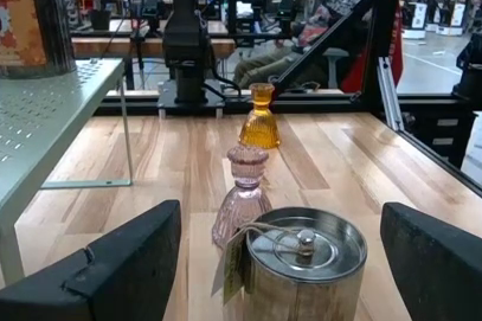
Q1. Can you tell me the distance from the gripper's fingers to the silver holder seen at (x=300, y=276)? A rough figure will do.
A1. 13 cm

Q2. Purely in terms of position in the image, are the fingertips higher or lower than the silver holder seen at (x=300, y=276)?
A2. higher

